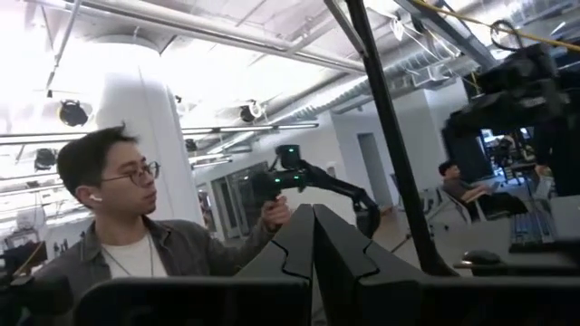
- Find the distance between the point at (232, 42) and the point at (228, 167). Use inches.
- Somewhere around 104 inches.
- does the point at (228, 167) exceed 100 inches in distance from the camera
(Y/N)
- Y
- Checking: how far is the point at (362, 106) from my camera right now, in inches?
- Looks like 217 inches.
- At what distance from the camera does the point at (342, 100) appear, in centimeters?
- I'd say 541 centimeters.
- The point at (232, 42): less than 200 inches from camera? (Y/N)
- Y
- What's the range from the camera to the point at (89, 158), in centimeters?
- It's roughly 72 centimeters from the lens.
